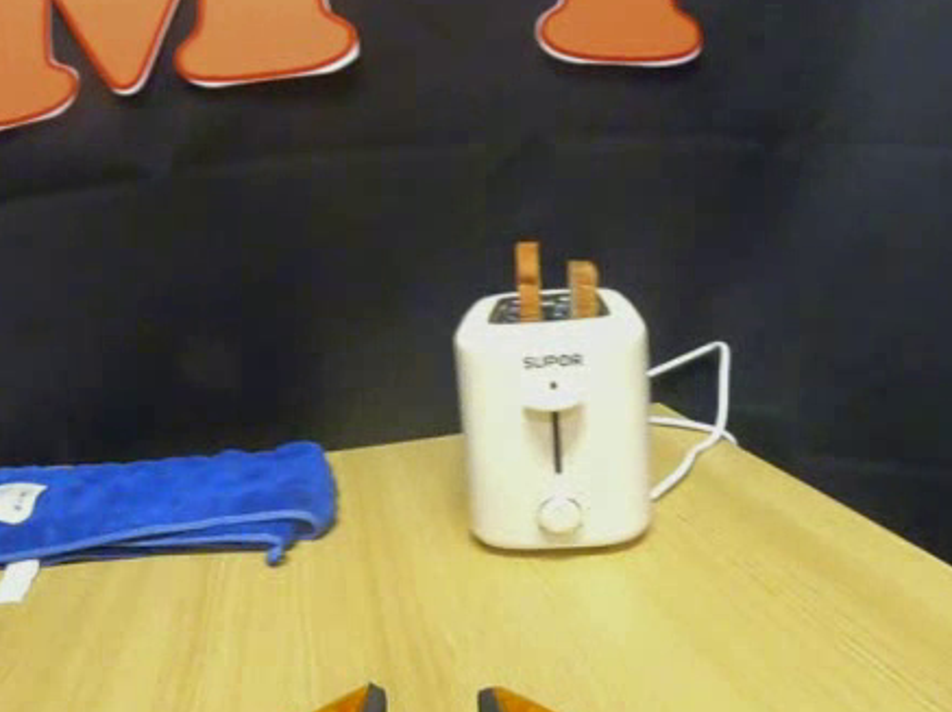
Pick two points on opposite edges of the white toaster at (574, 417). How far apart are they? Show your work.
Actual size: about 12.2 cm
Endpoints: (463, 425), (648, 413)
Apparent size = sqrt((648 - 463)^2 + (425 - 413)^2) = 185 px
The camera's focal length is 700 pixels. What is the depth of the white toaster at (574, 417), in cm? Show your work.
Distance = focal length * actual size / apparent size = 700 * 12.2 / 185 = 46.2 cm
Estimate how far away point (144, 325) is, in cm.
65.1
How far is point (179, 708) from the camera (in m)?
0.328
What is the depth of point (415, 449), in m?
0.716
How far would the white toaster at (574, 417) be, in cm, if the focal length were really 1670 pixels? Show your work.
Distance = focal length * actual size / apparent size = 1670 * 12.2 / 185 = 110.1 cm
